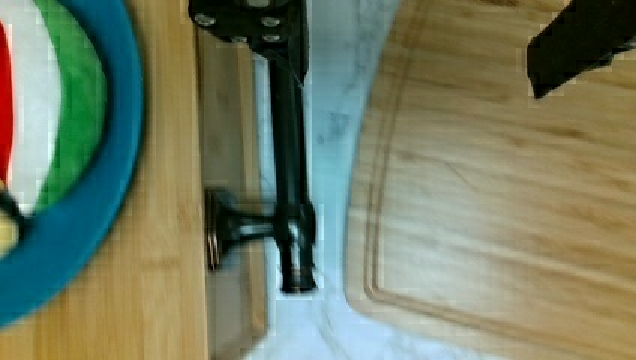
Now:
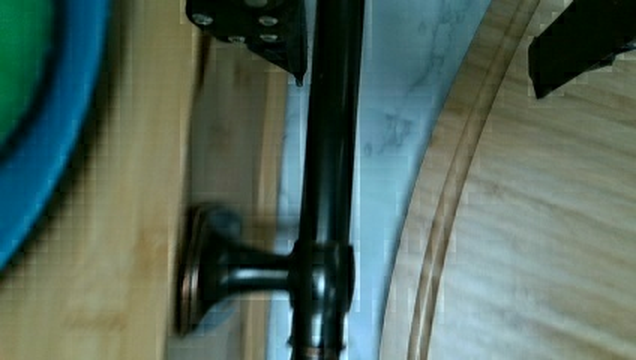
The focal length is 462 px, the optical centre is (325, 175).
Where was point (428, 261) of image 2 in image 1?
[371, 212]
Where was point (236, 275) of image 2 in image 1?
[239, 232]
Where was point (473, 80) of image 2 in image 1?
[386, 82]
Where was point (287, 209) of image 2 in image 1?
[267, 187]
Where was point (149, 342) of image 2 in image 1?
[195, 270]
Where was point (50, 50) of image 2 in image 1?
[109, 102]
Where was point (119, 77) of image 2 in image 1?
[152, 114]
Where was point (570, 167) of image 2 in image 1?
[457, 134]
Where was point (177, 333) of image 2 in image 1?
[211, 271]
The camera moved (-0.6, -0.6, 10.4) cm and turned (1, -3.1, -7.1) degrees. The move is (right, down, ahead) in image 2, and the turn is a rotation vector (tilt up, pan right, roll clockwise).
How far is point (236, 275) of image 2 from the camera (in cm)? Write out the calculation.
Match in image 1: (239, 232)
Lens distortion: small
Without the rotation = (239, 232) rotated by (-1, 3.1, 7.1) degrees = (258, 230)
Shift in y = 230 - 275 = -45 px
Pixels from centre = 230 - 175 = 55 px
Depth = (focal length × move down - pixels from centre × move ahead) / shift = (462 × (-0.6) - 55 × 10.4) / (-45) = (-277.2 - 572) / (-45) = -849.2 / (-45) = 18.9 cm
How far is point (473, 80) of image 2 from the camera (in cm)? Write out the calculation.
Match in image 1: (386, 82)
Lens distortion: small
Without the rotation = (386, 82) rotated by (-1, 3.1, 7.1) degrees = (422, 99)
Shift in x = 422 - 473 = -51 px
Pixels from centre = 422 - 325 = 97 px
Depth = (focal length × move right - pixels from centre × move ahead) / shift = (462 × (-0.6) - 97 × 10.4) / (-51) = (-277.2 - 1008.8) / (-51) = -1286 / (-51) = 25.2 cm
